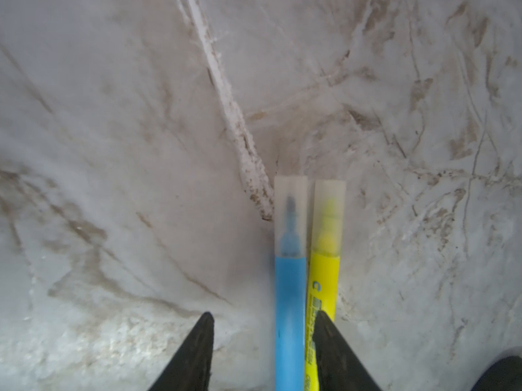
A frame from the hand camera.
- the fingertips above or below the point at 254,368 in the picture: above
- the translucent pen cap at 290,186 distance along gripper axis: 0.041m
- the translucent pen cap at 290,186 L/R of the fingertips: right
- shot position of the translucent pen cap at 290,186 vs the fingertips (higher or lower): higher
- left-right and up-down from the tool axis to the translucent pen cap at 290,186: right 0.012m, up 0.042m
